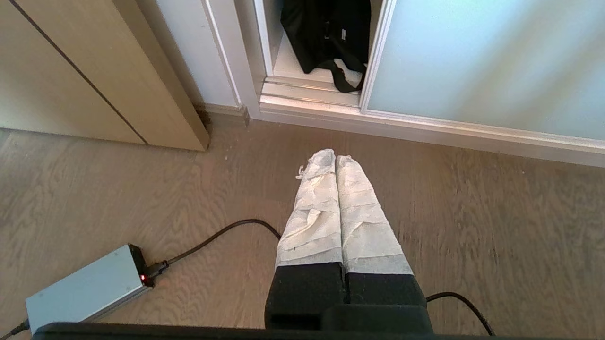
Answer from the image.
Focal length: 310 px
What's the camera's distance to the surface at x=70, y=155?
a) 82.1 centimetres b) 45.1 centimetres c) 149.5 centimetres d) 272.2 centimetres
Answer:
a
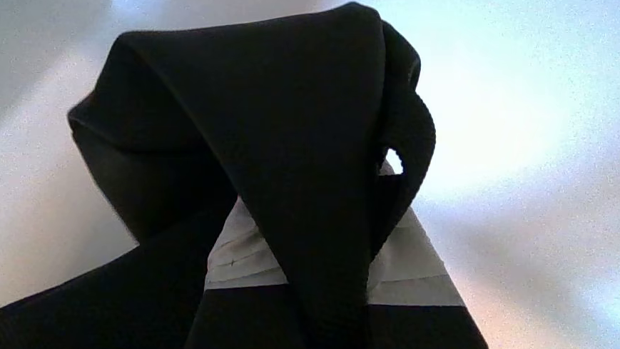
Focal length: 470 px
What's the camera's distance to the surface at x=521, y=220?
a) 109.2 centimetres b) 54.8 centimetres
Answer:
b
